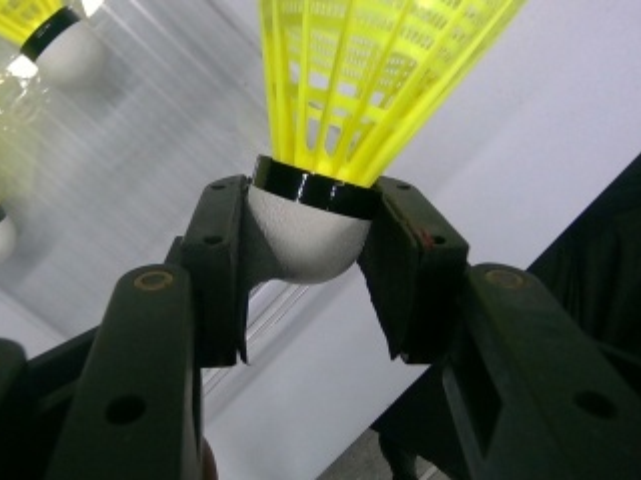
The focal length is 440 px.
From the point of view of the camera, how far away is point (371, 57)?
0.08 m

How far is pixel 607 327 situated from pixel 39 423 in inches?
14.58

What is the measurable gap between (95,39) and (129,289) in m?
0.14

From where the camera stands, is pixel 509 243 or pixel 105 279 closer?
pixel 105 279

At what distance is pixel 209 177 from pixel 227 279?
0.14 m

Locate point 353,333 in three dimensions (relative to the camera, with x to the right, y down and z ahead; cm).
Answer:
(1.7, 5.0, 23.4)

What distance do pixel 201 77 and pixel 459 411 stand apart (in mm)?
173

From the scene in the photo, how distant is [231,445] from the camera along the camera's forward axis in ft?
0.76

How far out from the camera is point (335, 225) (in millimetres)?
93

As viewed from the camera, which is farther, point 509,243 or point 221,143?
point 509,243

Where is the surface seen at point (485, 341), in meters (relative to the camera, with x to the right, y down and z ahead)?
(0.025, 0.016, 0.070)

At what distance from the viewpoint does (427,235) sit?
0.08 meters

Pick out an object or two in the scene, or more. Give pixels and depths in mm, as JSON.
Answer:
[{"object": "yellow shuttlecock", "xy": [361, 91], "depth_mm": 86}, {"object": "tray", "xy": [129, 129], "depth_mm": 190}]

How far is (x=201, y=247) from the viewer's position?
7.6 centimetres

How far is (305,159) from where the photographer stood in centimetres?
9.1

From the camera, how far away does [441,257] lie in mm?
80

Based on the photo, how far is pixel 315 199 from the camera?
90 mm

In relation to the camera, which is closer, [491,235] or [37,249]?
[37,249]
